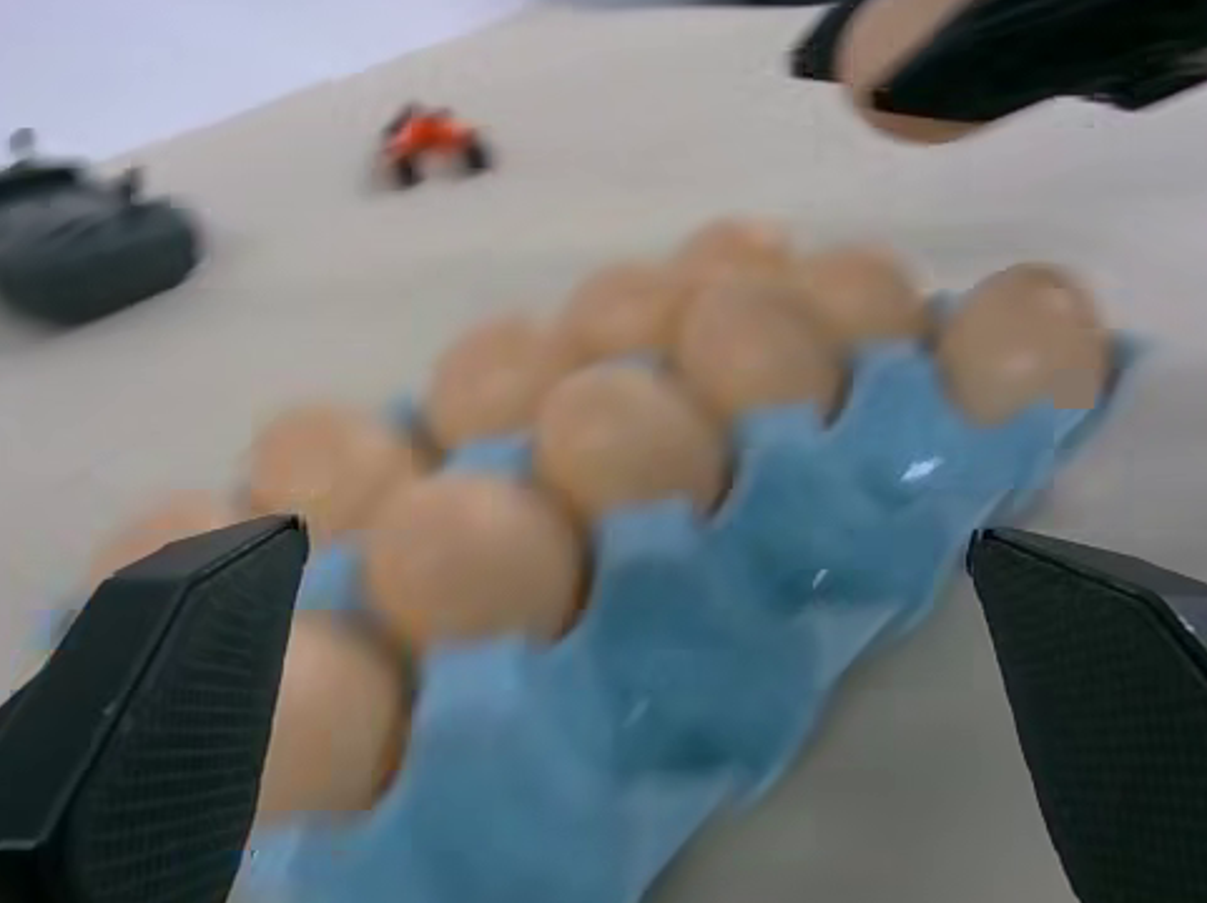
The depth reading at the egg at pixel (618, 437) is 0.208m.
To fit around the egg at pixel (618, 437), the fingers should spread 0.042m.
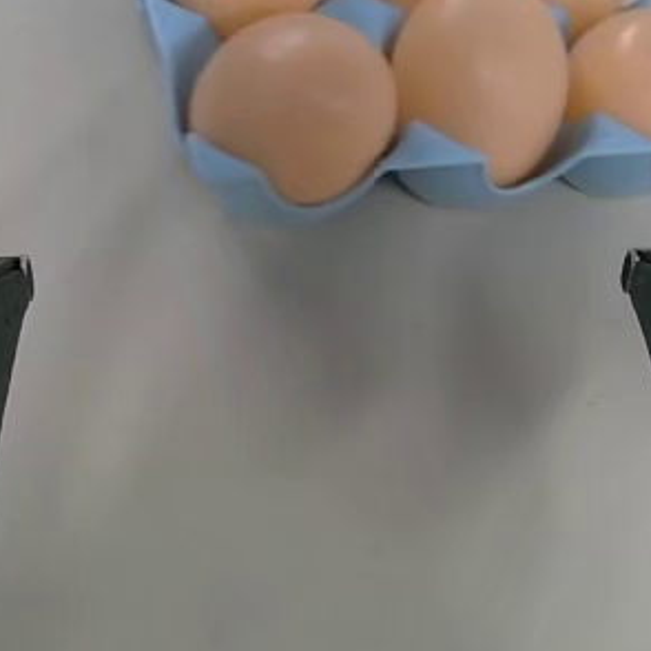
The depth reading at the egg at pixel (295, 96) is 0.165m.
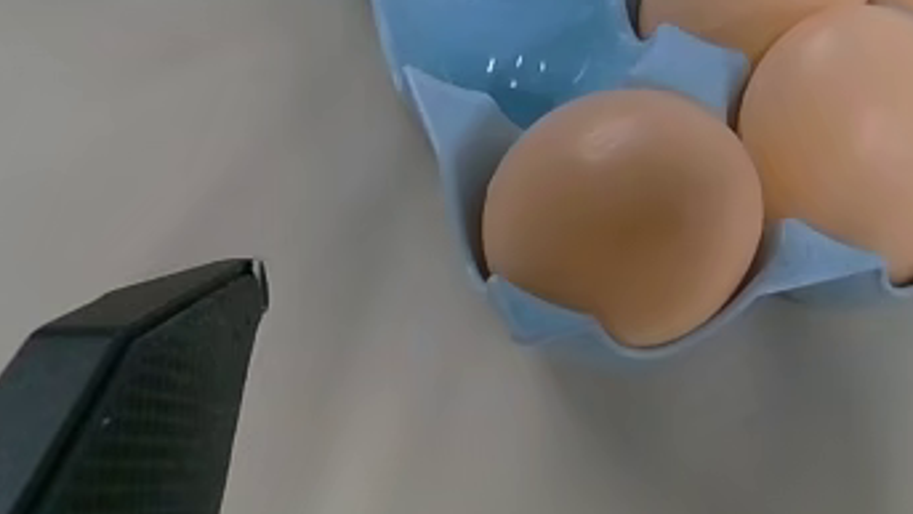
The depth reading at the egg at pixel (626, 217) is 0.146m.
